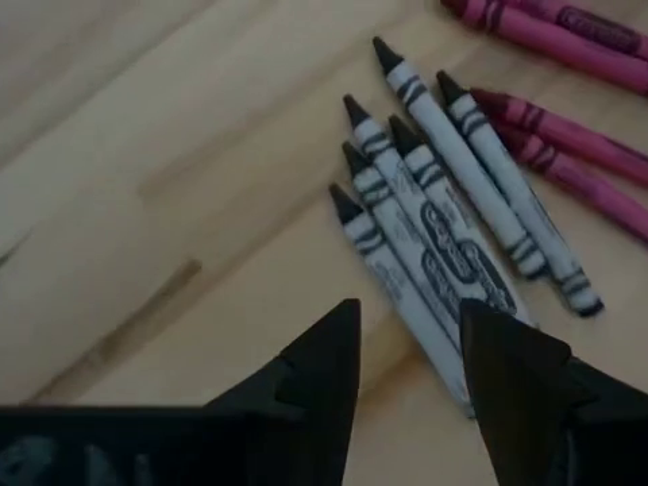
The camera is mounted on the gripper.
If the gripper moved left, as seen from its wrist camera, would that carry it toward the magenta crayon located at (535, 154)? no
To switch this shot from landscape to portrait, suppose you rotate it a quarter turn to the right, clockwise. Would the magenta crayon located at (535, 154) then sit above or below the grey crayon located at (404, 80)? below
